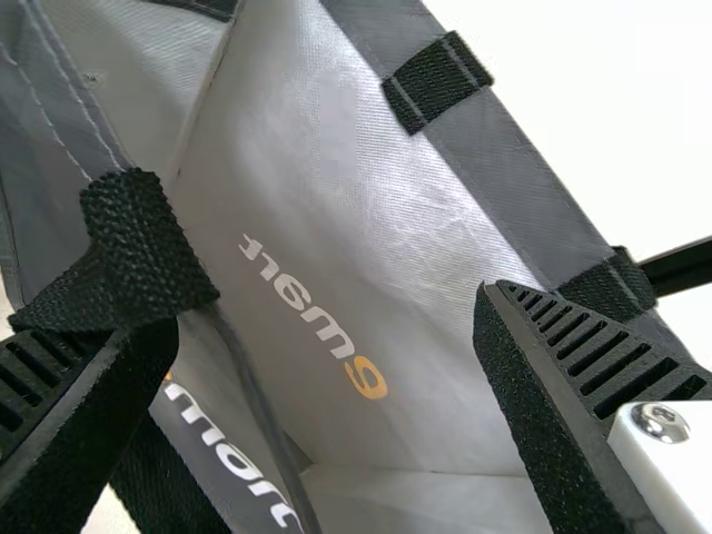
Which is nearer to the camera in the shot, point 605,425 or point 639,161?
point 605,425

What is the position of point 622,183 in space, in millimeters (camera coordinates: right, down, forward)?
(284, -89, 464)

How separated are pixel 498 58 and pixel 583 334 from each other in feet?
1.760

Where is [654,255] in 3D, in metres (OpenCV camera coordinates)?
(0.315, -0.012, 0.457)

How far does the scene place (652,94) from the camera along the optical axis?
1.384 ft

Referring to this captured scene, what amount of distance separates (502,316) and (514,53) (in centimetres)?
51.9

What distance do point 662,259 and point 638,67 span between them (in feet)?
0.639

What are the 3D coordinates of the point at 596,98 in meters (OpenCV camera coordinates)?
(0.256, -0.179, 0.461)

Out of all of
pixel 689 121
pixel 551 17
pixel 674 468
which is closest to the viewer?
pixel 674 468

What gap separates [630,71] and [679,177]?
0.116 metres

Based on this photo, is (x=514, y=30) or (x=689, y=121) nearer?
(x=689, y=121)

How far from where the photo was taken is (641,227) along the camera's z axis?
0.461 metres

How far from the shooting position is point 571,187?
0.508 meters

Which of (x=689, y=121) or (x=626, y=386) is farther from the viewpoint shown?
(x=689, y=121)

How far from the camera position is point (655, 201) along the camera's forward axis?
1.458ft

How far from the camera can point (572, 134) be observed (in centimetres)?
49.1

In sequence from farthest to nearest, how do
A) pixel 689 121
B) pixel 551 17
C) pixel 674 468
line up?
pixel 551 17 > pixel 689 121 > pixel 674 468

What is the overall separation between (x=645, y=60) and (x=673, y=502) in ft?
1.622

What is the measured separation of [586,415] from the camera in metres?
0.069

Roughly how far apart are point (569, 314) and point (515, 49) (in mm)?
518

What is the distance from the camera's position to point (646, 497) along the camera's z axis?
0.056 meters

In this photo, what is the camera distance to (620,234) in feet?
1.573

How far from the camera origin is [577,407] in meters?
0.070
